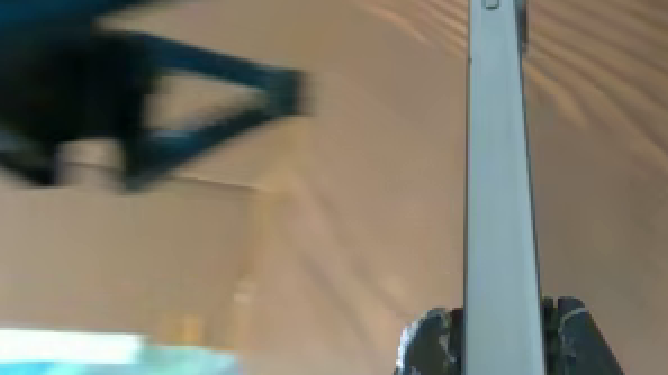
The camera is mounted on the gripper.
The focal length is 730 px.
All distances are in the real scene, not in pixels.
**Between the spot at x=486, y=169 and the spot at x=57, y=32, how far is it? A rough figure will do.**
Straight line: 14 centimeters.

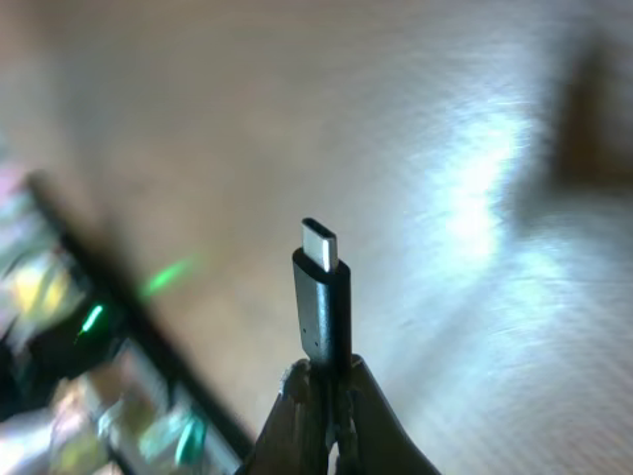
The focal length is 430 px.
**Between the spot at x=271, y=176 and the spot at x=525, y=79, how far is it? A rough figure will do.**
Straight line: 10 centimeters.

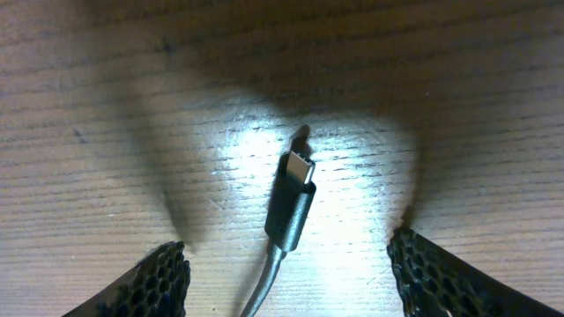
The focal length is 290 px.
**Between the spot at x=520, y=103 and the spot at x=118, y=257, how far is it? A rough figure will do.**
Straight line: 14 centimeters.

